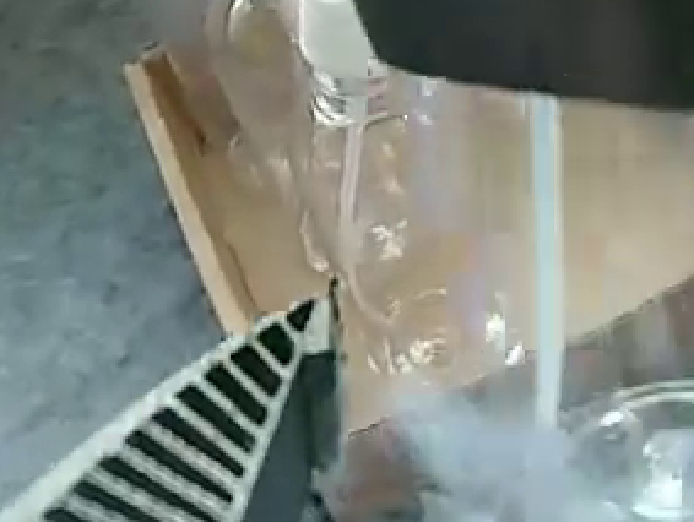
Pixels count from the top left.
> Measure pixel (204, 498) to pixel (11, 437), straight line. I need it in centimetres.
21.3 centimetres.
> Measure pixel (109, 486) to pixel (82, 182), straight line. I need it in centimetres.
26.0 centimetres.
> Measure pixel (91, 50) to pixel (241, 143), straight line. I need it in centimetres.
9.6 centimetres.
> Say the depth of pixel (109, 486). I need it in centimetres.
10.0 centimetres.
